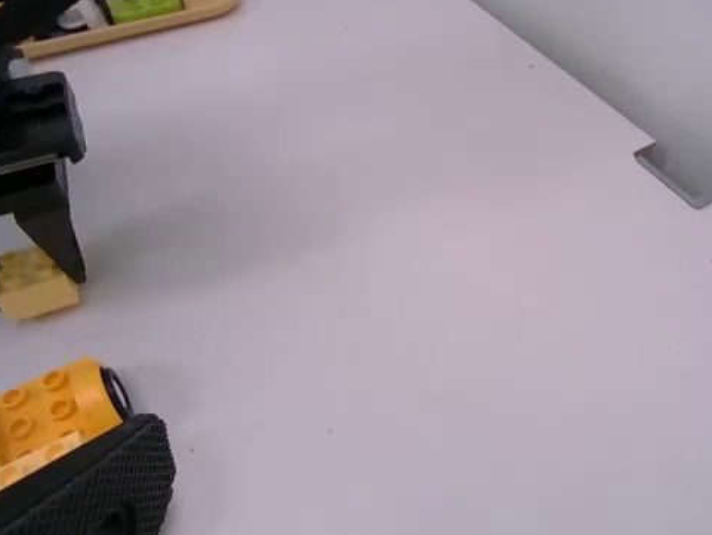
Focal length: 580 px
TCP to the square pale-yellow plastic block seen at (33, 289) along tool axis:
7.0 in
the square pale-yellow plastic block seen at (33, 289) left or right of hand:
Left
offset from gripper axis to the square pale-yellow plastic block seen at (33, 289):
8.2 in to the left, 3.2 in down
